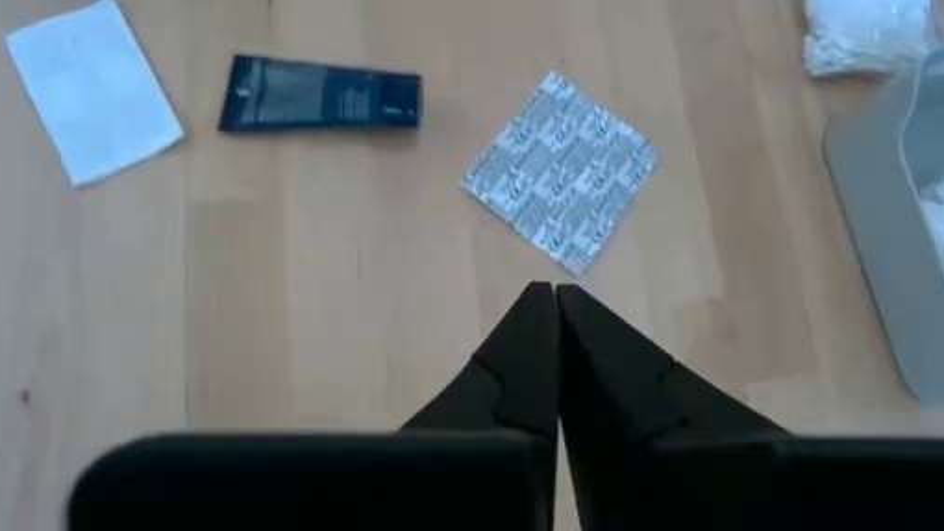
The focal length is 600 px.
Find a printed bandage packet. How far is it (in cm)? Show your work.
Location: (565, 167)
Opposite edges: (508, 128), (623, 216)
Size in pixels = sqrt((623 - 508)**2 + (216 - 128)**2) = 145 px
Actual size ~ 8.1 cm
Distance from the camera = focal length * actual size / size in pixels = 600 * 8.1 / 145 = 33.5 cm
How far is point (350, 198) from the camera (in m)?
0.31
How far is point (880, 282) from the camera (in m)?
0.34
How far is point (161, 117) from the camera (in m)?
0.30
